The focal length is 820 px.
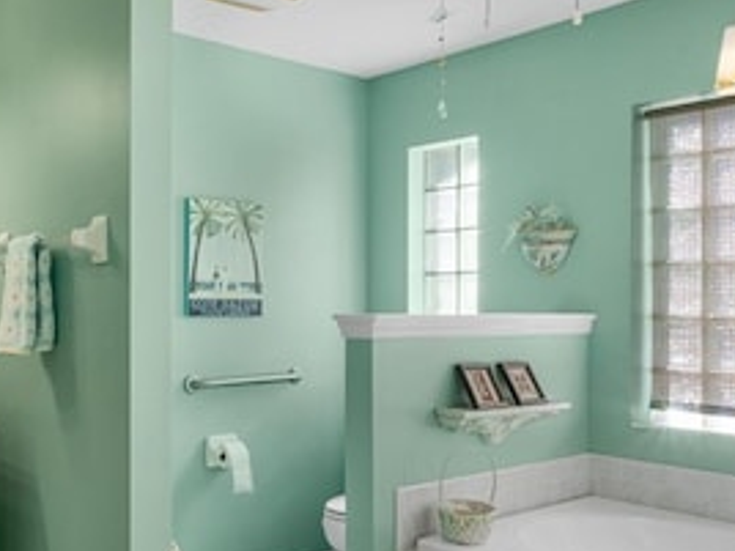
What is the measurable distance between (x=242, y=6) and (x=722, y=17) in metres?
1.79

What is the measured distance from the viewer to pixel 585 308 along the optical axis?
3.72m

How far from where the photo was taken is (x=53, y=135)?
2.40 m

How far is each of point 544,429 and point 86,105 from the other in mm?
2176

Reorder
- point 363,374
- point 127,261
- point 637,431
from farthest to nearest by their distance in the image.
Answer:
point 637,431
point 363,374
point 127,261

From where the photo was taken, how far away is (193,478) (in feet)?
11.7

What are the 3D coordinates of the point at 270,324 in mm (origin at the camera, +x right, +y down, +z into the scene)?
(-492, 242, 3955)

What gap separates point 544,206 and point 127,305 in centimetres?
226

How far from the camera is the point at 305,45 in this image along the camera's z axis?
12.9 ft

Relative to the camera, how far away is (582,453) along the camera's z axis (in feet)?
11.9

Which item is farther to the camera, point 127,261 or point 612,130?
point 612,130

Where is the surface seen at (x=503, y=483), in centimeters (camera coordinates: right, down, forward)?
(48, 79, 320)

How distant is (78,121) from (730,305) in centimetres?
249

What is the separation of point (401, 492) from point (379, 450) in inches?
6.9

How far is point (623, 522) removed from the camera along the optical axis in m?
3.25

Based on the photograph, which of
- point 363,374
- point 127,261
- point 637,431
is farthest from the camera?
point 637,431

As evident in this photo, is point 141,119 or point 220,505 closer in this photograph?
point 141,119

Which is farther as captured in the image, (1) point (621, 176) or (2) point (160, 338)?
(1) point (621, 176)

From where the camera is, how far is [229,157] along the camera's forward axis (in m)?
3.83

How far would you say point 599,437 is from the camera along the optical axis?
3.63 meters

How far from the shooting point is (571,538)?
315 cm

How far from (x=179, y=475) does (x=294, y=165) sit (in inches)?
64.3

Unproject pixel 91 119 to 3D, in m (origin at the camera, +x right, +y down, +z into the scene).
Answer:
(-0.79, -0.45, 2.24)
